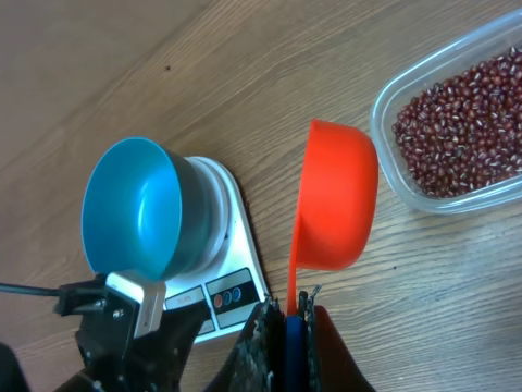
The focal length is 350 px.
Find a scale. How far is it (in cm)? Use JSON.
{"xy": [223, 283], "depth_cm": 40.4}
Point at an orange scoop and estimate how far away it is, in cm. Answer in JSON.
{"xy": [334, 213], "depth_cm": 11.7}
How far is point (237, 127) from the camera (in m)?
0.45
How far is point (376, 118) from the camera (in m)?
0.28
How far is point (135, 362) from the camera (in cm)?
26.9
